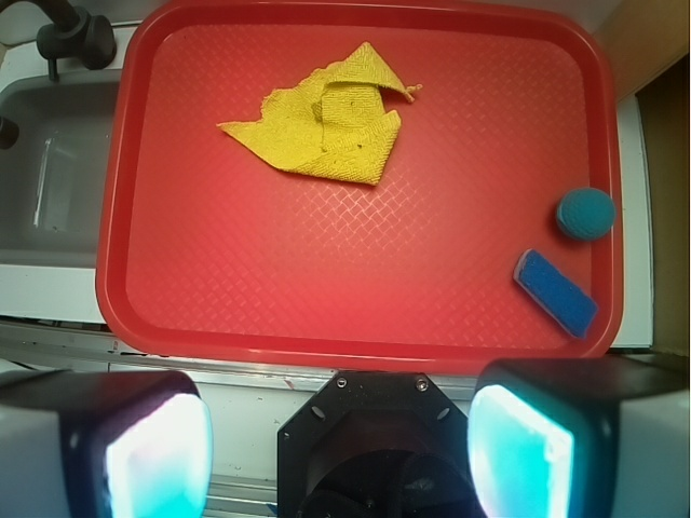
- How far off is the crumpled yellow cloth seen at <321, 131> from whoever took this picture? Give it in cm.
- About 28.4 centimetres from the camera.
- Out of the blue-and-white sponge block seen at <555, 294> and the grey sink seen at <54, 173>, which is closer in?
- The nearer one is the blue-and-white sponge block.
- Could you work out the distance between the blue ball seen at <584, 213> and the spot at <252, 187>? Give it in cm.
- About 25.3 centimetres apart.
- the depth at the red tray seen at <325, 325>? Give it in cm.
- Roughly 27.7 centimetres from the viewpoint.
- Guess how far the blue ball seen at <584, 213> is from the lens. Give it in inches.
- That's 9.8 inches.
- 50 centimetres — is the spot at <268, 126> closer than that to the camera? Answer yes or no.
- yes
